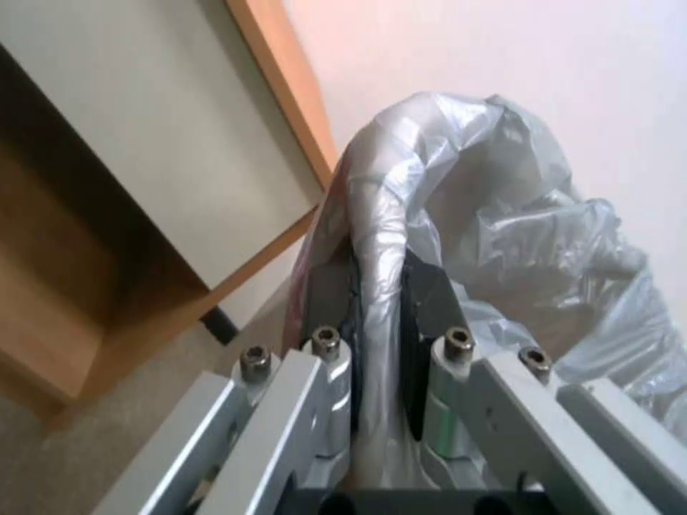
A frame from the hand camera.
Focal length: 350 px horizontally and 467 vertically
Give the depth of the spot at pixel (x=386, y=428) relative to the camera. 10.2 centimetres.
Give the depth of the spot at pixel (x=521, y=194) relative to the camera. 16.7 centimetres.
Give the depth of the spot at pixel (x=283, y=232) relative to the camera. 34.4 centimetres.
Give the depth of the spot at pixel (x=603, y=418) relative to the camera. 7.3 centimetres.
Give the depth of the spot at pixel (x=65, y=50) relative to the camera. 24.6 centimetres.
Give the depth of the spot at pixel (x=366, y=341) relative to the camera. 10.7 centimetres.
